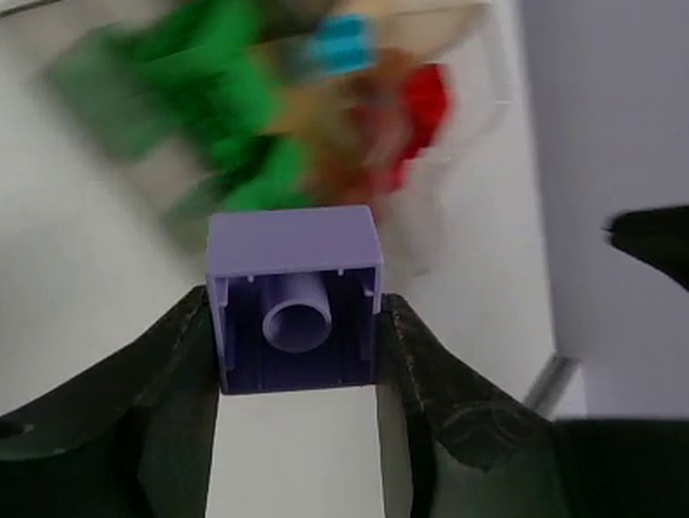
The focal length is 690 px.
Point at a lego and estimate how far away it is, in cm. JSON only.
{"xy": [293, 276], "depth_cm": 13.1}
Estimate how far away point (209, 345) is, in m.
0.125
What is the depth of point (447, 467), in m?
0.059
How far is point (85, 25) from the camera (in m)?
0.273
